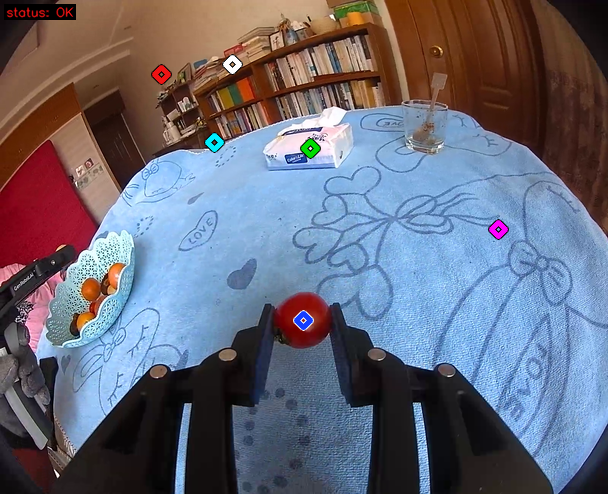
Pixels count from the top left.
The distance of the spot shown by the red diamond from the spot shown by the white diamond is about 72.8 inches.
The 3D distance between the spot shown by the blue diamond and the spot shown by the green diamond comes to 10.9 inches.
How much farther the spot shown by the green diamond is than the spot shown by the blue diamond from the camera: 8.3 inches.
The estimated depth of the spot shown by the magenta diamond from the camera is 6.5 inches.
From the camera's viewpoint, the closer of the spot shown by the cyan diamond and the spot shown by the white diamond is the spot shown by the white diamond.
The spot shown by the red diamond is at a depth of 77.9 inches.
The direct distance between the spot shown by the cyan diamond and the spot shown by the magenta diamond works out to 88.5 inches.
